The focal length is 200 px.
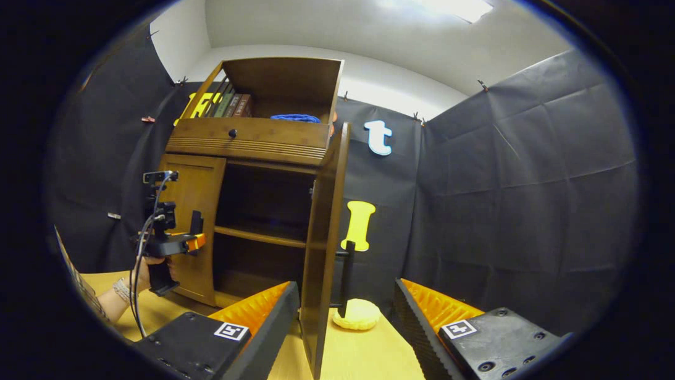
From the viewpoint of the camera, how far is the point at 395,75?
1812 millimetres

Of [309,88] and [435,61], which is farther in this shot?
[435,61]

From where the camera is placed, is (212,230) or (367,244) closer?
(212,230)

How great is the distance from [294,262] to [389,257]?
585 mm

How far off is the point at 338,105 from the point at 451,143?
78.7 cm

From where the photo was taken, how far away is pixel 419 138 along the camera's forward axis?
1302 millimetres

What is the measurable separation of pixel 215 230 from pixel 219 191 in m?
0.128

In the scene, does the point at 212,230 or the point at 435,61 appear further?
the point at 435,61

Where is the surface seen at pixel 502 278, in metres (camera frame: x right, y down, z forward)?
(0.639, 0.389, 0.497)

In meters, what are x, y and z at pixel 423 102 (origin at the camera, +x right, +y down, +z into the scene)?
(0.883, -1.034, 1.744)

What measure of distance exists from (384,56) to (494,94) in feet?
5.511

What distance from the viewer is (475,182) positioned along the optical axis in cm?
77.8

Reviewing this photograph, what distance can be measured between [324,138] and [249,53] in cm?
226.8

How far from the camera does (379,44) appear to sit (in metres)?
1.615

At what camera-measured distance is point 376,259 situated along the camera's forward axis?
110.4 cm

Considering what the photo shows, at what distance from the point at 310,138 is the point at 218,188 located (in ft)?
1.013

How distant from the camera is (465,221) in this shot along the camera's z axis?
2.574 ft

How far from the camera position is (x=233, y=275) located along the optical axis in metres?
0.766

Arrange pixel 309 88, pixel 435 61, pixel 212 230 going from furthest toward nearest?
pixel 435 61 > pixel 309 88 > pixel 212 230

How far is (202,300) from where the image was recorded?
423 mm

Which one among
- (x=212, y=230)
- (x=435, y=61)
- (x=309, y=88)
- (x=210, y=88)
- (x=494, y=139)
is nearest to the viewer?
(x=212, y=230)

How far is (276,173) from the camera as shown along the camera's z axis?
2.007 feet

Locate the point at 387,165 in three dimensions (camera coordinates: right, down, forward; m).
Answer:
(0.312, -0.176, 1.201)
